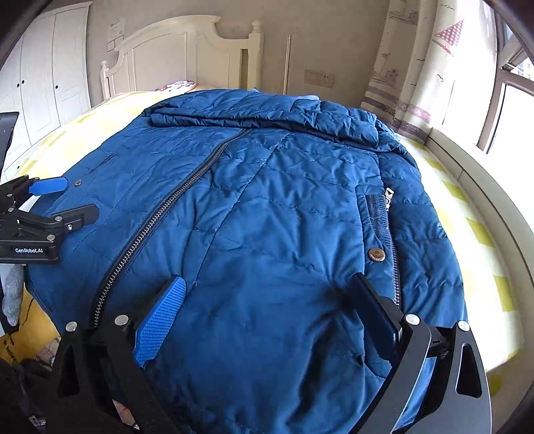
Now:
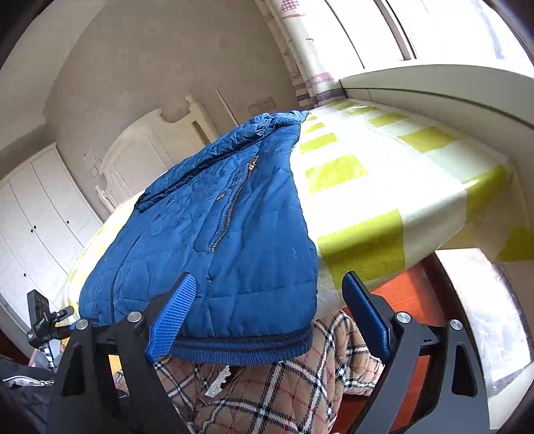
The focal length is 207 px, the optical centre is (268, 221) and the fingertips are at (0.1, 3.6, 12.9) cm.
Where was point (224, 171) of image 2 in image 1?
[345, 176]
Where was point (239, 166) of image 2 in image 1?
[365, 184]
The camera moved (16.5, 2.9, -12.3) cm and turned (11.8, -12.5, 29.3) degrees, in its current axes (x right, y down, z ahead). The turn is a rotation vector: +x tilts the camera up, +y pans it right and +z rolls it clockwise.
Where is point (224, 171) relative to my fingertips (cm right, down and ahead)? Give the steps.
Match in image 1: (345, 176)
Lens distortion: small
With the camera's turn undone = (345, 176) rotated by (-11.8, 12.5, -29.3) degrees = (371, 170)
Parallax in x = 371 − 224 = 147 px
Pixels from centre = 371 − 268 = 103 px
Depth = (focal length × move right − pixels from centre × move ahead) ÷ parallax = (207 × 16.5 − 103 × (-12.3)) ÷ 147 = (3415.5 − (-1266.9)) ÷ 147 = 4682.4 ÷ 147 = 31.9 cm
Right of the camera ≈ -7.1 cm
Down from the camera ≈ -8.1 cm
From the fingertips = (right, down, depth) − fingertips = (-7.1, -8.1, 31.9) − (0.1, 3.6, 12.9) = (-7.2, -11.7, 19.0) cm
Between the fingers? no
